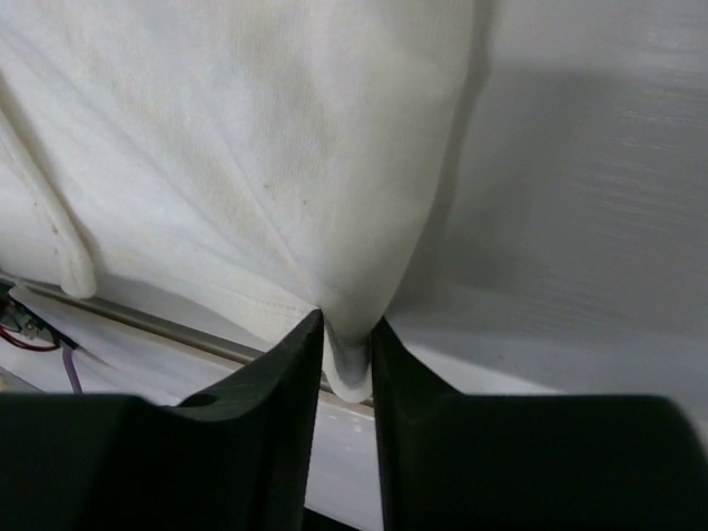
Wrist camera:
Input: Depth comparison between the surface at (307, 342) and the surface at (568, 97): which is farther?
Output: The surface at (307, 342)
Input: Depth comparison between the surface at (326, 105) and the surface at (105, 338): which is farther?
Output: The surface at (105, 338)
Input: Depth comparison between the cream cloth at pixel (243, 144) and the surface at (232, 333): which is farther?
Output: The surface at (232, 333)
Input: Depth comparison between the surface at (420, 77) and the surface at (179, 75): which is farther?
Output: The surface at (179, 75)
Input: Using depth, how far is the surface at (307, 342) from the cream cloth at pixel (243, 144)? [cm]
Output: Roughly 5.6 cm
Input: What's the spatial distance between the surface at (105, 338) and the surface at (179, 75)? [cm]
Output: Roughly 23.8 cm
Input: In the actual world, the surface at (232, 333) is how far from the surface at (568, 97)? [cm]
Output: Roughly 17.7 cm
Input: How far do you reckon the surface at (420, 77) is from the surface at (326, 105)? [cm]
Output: Roughly 2.3 cm
